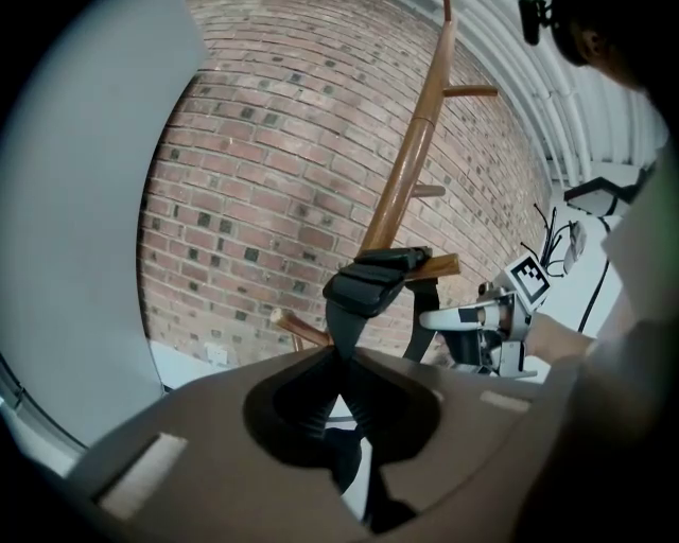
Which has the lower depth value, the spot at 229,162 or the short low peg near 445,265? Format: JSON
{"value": "short low peg near 445,265"}
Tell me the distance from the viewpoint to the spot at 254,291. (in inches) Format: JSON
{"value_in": 20}
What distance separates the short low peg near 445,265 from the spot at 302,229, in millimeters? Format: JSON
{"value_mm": 426}
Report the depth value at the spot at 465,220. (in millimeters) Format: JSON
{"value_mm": 588}
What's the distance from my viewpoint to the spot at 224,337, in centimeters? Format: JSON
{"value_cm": 53}
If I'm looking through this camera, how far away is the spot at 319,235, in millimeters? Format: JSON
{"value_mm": 490}
